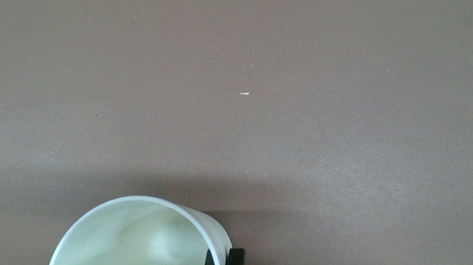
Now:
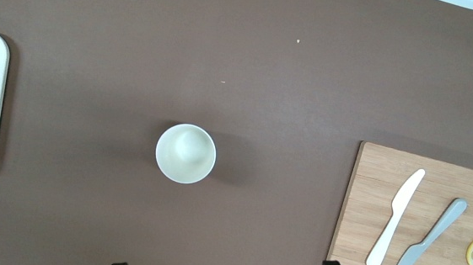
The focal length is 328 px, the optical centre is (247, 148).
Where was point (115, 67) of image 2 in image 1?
[19, 102]
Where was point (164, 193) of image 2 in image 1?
out of view
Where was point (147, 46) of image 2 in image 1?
[80, 50]
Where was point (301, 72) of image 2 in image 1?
[412, 46]
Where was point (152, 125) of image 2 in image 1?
hidden
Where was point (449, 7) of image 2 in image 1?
out of view
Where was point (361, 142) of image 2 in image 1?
out of view
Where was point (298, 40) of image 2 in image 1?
out of view
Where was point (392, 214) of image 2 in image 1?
out of view
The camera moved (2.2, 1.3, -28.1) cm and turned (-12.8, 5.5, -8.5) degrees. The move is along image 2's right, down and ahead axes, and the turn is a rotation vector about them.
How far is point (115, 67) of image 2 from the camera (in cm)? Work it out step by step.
Same point in image 1: (19, 102)
Lens distortion: small
With the camera's turn undone = (19, 102) rotated by (12.8, -5.5, 8.5) degrees = (-34, -26)
Disparity in x = -34 - 115 = -149 px
Pixels from centre = -34 - 247 = -281 px
Depth = (focal length × move right - pixels from centre × move ahead) / disparity = (328 × 2.2 - (-281) × (-28.1)) / (-149) = (721.6 - 7896.1) / (-149) = -7174.5 / (-149) = 48.2 cm
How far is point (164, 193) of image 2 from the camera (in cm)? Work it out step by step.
Same point in image 1: out of view, so can't triangulate
Depth by eye ≈ 50.2 cm
